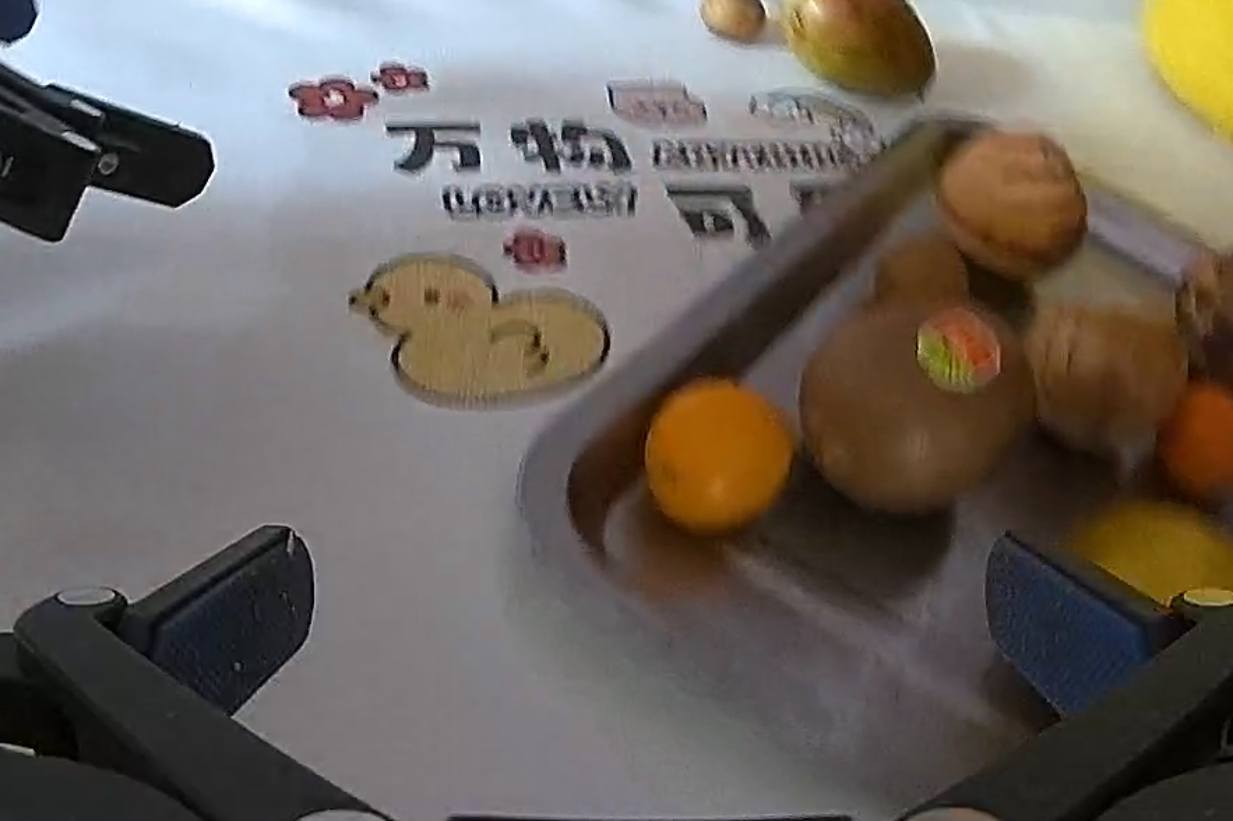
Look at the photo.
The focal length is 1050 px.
Could you tell me whether the kiwi @ x=919, y=391 would fit into a gap 0.02 m wide? (Y/N)
=> N
Could you estimate how far the kiwi @ x=919, y=391 is from the camera? Reply in plain English.
=> About 0.238 m.
whats closer to the camera the lemon @ x=1161, y=548 or the grey metal tray
Reply in plain English.
=> Looks like the lemon.
Please give distance of the lemon @ x=1161, y=548 from the grey metal tray @ x=834, y=624. Reply in plain English.
=> It's about 0.078 m.
